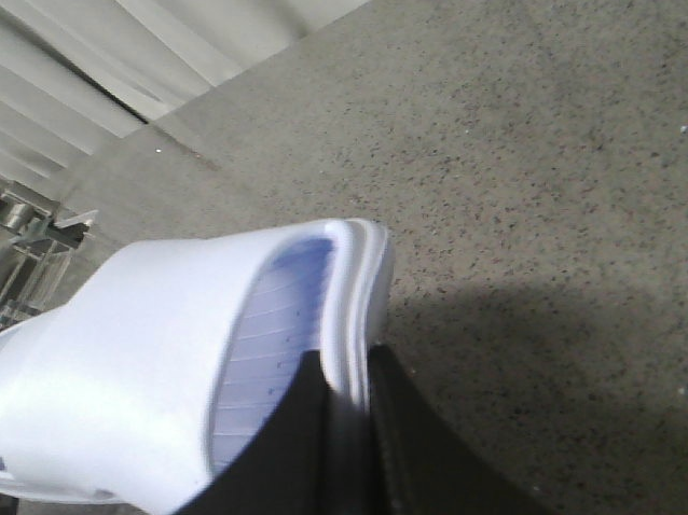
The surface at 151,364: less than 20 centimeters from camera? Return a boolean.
true

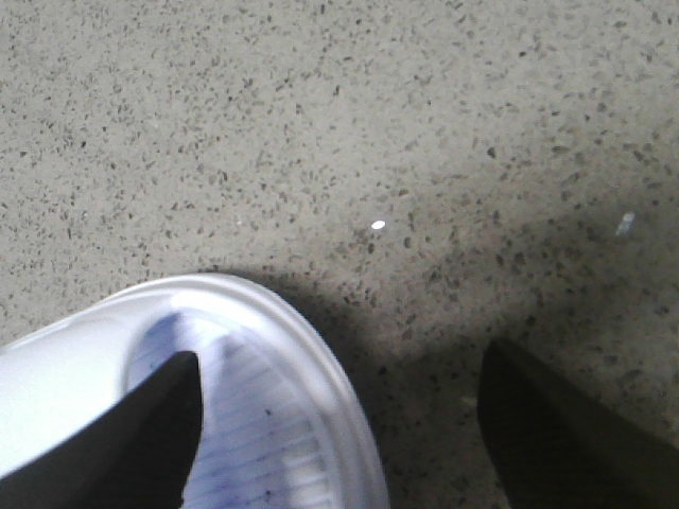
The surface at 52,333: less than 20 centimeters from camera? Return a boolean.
true

